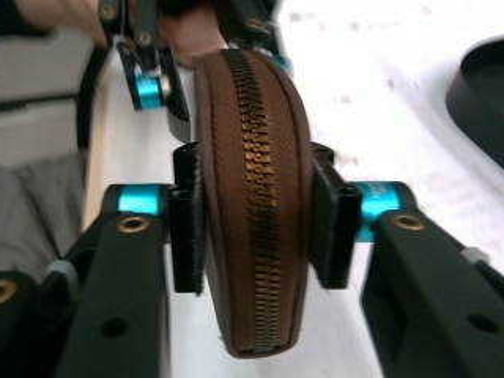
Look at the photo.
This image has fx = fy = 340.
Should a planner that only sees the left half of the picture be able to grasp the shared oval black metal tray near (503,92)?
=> No.
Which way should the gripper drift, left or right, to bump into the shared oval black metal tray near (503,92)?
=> Right.
